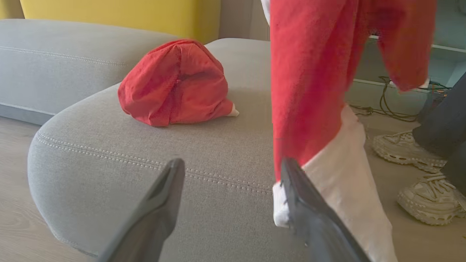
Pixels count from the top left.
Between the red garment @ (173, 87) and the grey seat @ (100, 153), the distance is 0.15 m.
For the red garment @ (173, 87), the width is 0.16 m.
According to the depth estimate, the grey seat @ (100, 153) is 0.36 m from the camera.
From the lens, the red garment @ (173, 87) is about 0.37 m away.
